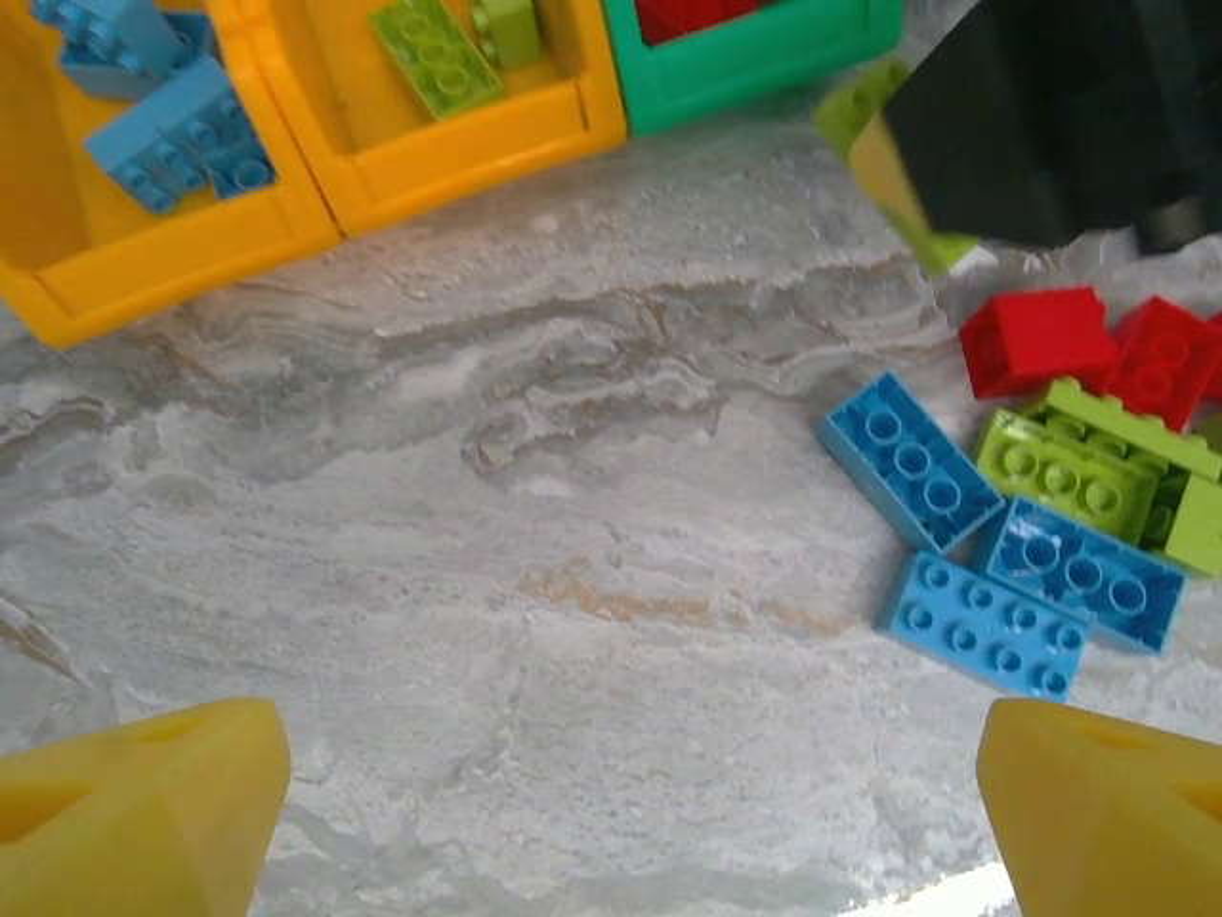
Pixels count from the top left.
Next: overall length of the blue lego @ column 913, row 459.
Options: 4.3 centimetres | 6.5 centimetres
6.5 centimetres
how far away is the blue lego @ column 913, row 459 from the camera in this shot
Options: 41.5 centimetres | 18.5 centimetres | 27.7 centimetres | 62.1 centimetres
27.7 centimetres
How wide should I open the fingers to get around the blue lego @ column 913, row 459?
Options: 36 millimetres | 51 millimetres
36 millimetres
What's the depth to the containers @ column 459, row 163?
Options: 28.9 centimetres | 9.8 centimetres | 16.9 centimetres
28.9 centimetres
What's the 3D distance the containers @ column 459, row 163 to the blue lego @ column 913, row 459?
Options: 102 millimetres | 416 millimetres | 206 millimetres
206 millimetres
